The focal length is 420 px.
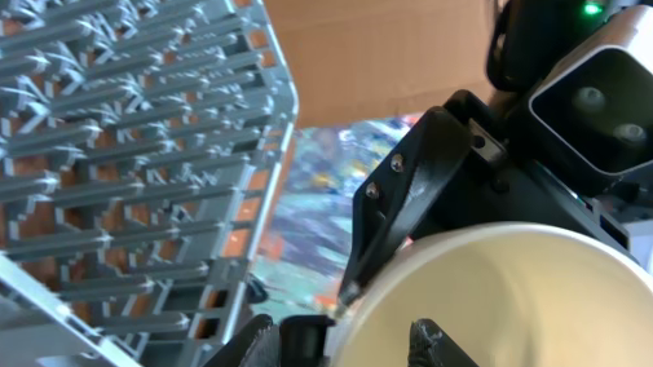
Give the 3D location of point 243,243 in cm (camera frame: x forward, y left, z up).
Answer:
(47.7, 9.2, -6.8)

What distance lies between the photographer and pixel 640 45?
0.390 ft

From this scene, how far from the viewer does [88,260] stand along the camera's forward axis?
37.3 centimetres

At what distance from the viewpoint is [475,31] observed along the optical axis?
72.1cm

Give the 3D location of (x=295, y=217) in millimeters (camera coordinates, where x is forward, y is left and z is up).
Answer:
(1059, 76, -86)

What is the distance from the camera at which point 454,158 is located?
0.530 ft

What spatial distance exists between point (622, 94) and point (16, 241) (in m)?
0.365

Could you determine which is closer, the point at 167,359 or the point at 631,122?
the point at 631,122

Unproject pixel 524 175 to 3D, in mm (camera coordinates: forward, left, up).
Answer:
(165, -80, 3)

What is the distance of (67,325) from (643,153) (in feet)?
0.935

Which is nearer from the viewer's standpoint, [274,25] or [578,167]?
[578,167]

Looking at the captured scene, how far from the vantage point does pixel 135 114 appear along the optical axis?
41.8 cm

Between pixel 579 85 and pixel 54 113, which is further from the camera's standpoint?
pixel 54 113

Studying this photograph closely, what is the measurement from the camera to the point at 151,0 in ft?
1.609

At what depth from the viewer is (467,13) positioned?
0.707 metres

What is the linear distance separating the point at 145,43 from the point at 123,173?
0.418 ft

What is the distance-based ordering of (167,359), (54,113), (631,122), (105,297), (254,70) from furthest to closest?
(254,70) → (167,359) → (54,113) → (105,297) → (631,122)

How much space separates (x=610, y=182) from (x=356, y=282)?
10.7cm

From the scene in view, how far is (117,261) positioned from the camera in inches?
15.87

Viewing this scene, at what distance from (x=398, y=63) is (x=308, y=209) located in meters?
0.425

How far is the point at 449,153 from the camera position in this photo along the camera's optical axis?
0.530 ft

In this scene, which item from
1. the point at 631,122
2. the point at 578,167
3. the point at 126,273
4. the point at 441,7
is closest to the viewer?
the point at 631,122

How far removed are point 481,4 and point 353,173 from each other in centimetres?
42.7
